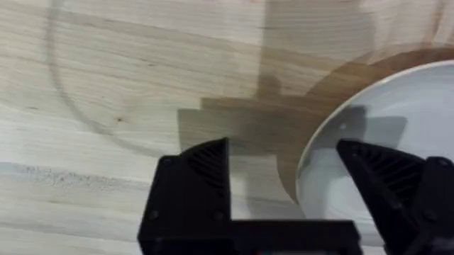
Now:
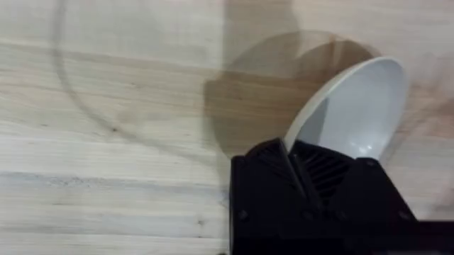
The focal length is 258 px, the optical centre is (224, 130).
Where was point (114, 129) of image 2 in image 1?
[119, 119]
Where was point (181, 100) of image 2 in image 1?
[205, 85]
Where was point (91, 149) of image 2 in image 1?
[91, 141]
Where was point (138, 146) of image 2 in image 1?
[148, 142]
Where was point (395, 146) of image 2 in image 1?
out of view
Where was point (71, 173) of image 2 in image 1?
[67, 168]
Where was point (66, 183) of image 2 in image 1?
[62, 179]
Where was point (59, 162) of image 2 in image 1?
[53, 154]
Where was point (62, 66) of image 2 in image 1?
[51, 32]
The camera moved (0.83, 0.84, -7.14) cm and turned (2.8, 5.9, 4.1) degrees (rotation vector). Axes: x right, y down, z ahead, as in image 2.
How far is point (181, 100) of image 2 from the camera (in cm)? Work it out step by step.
Match in image 1: (205, 85)
Lens distortion: small
Corrected for the turn = (205, 85) rotated by (-2.8, -5.9, -4.1) degrees = (175, 100)
Parallax in x = 175 - 181 = -6 px, too small to triangulate
Estimated depth ~ 26.5 cm
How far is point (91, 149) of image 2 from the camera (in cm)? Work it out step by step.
Match in image 1: (91, 141)
Lens distortion: small
Corrected for the turn = (91, 141) rotated by (-2.8, -5.9, -4.1) degrees = (56, 166)
Parallax in x = 56 - 91 = -35 px
Pixels from centre = 56 - 224 = -168 px
Depth = (focal length * move right - pixels from centre * move ahead) / parallax = (258 * 0.83 - (-168) * (-7.14)) / (-35) = (214.14 - 1199.52) / (-35) = -985.38 / (-35) = 28.2 cm
